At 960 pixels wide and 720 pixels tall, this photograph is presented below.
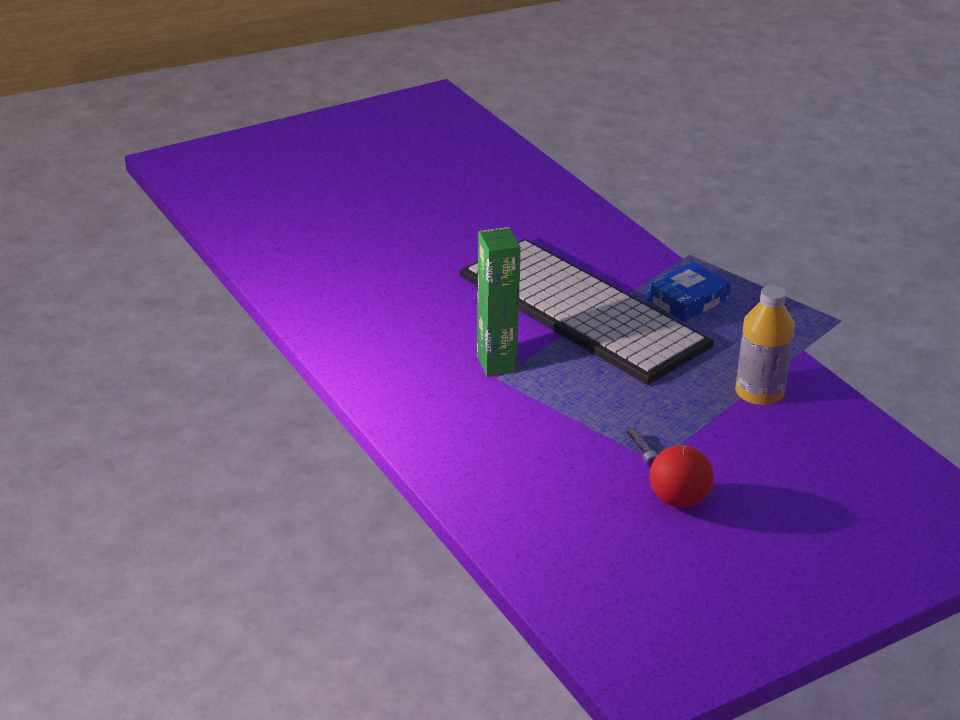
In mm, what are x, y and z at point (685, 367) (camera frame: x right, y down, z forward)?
(269, 10, 2107)

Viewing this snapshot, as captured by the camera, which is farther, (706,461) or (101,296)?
(101,296)

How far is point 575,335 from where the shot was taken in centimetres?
214.2

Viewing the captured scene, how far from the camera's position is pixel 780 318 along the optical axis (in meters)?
1.982

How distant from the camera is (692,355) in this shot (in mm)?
2115

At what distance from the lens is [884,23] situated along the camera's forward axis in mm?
5091

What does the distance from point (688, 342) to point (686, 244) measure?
6.115 feet

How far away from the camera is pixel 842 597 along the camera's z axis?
1753 mm

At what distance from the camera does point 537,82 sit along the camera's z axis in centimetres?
470.6

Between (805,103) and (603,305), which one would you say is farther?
(805,103)

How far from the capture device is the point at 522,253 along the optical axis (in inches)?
90.79

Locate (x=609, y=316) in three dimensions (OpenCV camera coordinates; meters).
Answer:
(0.175, -0.059, 2.177)

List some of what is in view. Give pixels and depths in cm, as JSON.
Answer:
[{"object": "bottle", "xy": [765, 349], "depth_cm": 199.3}, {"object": "box", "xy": [498, 301], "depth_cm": 202.1}]

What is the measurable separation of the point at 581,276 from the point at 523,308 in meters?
0.110

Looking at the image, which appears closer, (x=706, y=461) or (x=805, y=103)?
(x=706, y=461)

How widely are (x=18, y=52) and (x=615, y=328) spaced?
2.930 meters

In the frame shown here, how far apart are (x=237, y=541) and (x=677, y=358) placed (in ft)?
4.032

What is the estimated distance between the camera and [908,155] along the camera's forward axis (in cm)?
435.5
